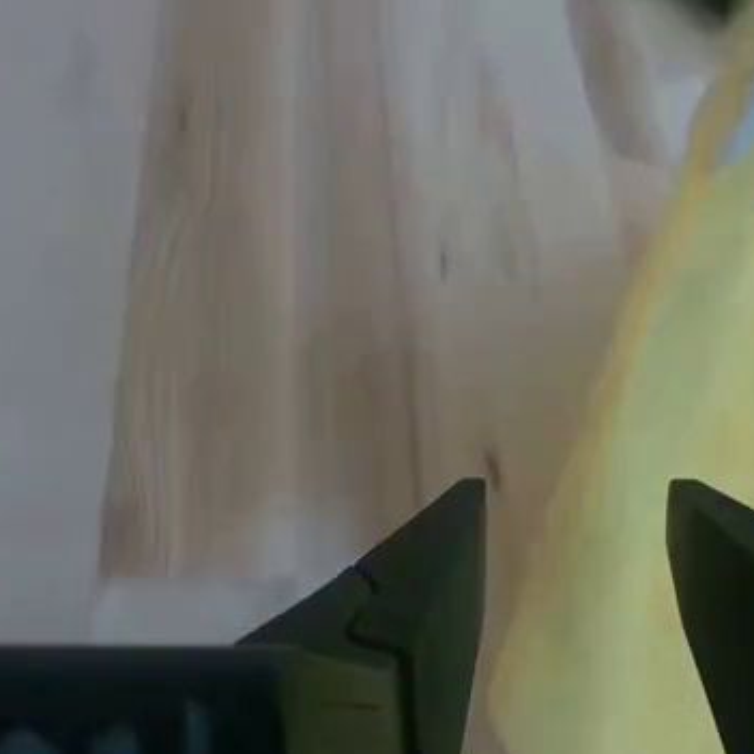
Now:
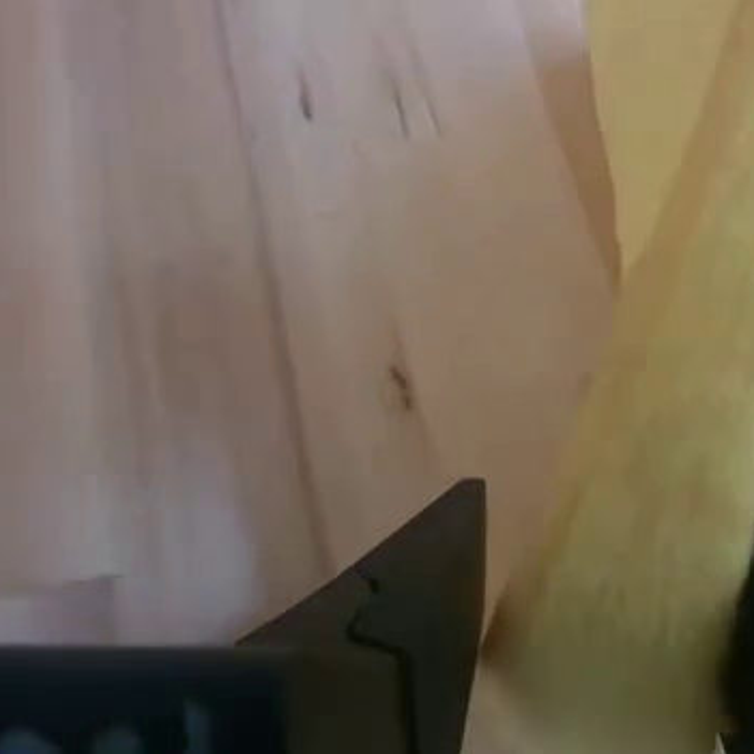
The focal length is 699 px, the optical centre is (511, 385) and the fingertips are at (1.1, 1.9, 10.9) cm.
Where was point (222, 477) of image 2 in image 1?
[364, 512]
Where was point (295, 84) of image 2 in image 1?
[437, 242]
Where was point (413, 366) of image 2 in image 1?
[501, 458]
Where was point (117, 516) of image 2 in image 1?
[299, 529]
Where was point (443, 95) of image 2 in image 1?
[546, 253]
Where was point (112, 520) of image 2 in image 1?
[296, 531]
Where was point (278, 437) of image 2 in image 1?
[405, 492]
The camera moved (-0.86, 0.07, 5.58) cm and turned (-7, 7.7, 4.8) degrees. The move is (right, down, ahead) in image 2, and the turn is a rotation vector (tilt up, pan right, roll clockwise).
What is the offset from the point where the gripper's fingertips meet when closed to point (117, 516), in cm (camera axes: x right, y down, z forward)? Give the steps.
Match in image 1: (299, 529)
Lens distortion: small
Without the rotation = (299, 529) rotated by (7, -7.7, -4.8) degrees = (207, 468)
Disparity in x = 207 - 117 = 90 px
Pixels from centre = 207 - 511 = -304 px
Depth = (focal length * move right - pixels from centre * move ahead) / disparity = (699 * (-0.86) - (-304) * 5.58) / 90 = (-601.14 - (-1696.32)) / 90 = 1095.18 / 90 = 12.2 cm
Right of the camera = (x - centre x) * depth / focal length = (117 - 511) * 12.2 / 699 = -6.9 cm
Down from the camera = (y - centre y) * depth / focal length = (516 - 385) * 12.2 / 699 = 2.3 cm
Offset = (right, down, depth) - fingertips = (-6.9, 2.3, 12.2) - (1.1, 1.9, 10.9) = (-8.0, 0.4, 1.3) cm
Is that point where the fingertips would close? no
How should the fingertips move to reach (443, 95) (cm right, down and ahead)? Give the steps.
Match in image 1: (546, 253)
Lens distortion: small
Without the rotation = (546, 253) rotated by (7, -7.7, -4.8) degrees = (436, 163)
Disparity in y = 163 - 95 = 68 px
Pixels from centre = 163 - 385 = -222 px
Depth = (focal length * move down - pixels from centre * move ahead) / disparity = (699 * 0.07 - (-222) * 5.58) / 68 = (48.93 - (-1238.76)) / 68 = 1287.69 / 68 = 18.9 cm
Right of the camera = (x - centre x) * depth / focal length = (443 - 511) * 18.9 / 699 = -1.8 cm
Down from the camera = (y - centre y) * depth / focal length = (95 - 385) * 18.9 / 699 = -7.8 cm
Offset = (right, down, depth) - fingertips = (-1.8, -7.8, 18.9) - (1.1, 1.9, 10.9) = (-2.9, -9.7, 8.0) cm
Is that point where the fingertips would close? no
